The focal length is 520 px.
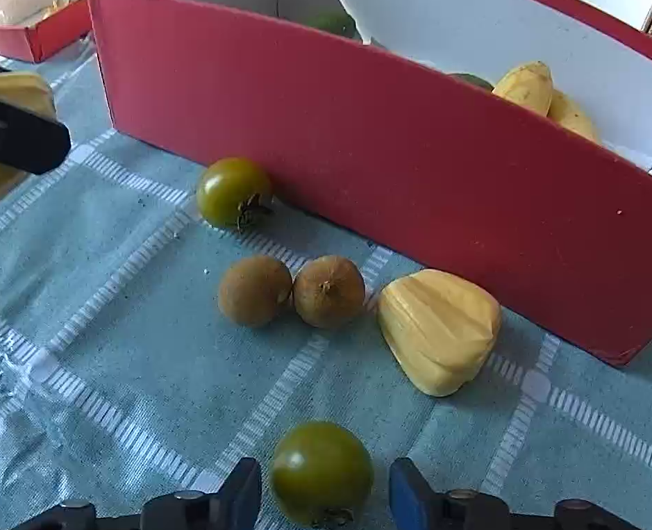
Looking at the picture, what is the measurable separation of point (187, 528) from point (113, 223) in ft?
0.642

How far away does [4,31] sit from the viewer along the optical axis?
0.330 metres

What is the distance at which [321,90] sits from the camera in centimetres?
19.8

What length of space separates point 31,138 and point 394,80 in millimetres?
123

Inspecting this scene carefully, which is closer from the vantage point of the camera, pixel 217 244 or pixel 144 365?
pixel 144 365

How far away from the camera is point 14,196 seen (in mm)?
253

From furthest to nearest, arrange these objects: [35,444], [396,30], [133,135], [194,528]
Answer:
[396,30], [133,135], [35,444], [194,528]

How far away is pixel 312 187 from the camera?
0.239 metres

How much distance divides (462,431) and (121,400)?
134mm

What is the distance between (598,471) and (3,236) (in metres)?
0.306

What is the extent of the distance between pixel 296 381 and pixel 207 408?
1.42 inches

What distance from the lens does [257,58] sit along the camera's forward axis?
0.662 ft

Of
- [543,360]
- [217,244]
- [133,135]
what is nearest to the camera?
[543,360]

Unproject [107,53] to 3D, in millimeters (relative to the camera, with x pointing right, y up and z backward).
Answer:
(-114, 116, -243)

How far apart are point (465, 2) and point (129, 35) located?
0.211 meters

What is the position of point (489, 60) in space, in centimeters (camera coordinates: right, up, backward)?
(11.0, 14.4, -32.6)

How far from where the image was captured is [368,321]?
21.9cm

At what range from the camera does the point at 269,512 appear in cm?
16.5

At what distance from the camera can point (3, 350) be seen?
0.643 feet

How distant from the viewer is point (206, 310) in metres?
0.217

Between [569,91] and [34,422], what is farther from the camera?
[569,91]

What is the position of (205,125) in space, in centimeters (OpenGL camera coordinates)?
(-5.8, 7.0, -24.6)

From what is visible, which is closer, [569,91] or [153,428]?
[153,428]
